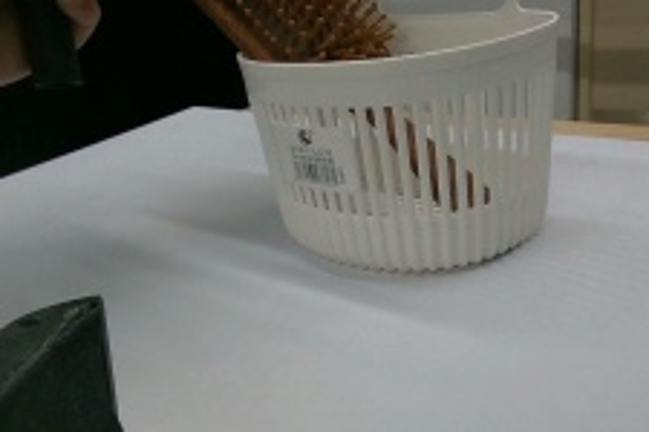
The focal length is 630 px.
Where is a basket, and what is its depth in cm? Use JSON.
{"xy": [405, 136], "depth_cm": 26.4}
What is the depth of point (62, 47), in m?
0.314
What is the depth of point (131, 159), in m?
0.555
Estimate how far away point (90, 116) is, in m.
1.038
